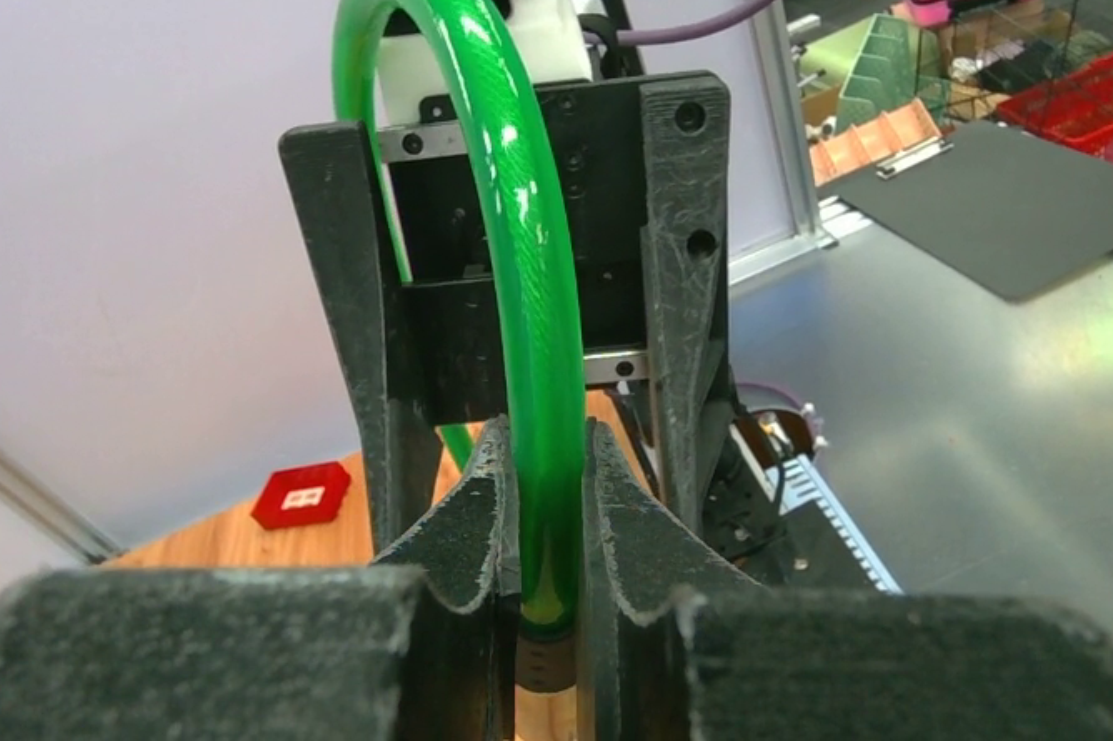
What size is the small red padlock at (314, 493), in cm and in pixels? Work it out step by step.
Real size ≈ 11.4 cm
Opposite edges: (255, 502), (348, 489)
Apparent size = √((348 − 255)² + (502 − 489)²) = 94 px
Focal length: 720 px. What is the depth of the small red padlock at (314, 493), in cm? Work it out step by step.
Distance from the camera = focal length × real size ÷ apparent size = 720 × 11.4 ÷ 94 = 87.3 cm
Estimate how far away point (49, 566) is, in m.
0.883
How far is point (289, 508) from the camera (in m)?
0.818
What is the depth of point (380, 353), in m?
0.177
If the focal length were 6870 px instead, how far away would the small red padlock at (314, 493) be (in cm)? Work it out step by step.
Distance from the camera = focal length × real size ÷ apparent size = 6870 × 11.4 ÷ 94 = 833.2 cm
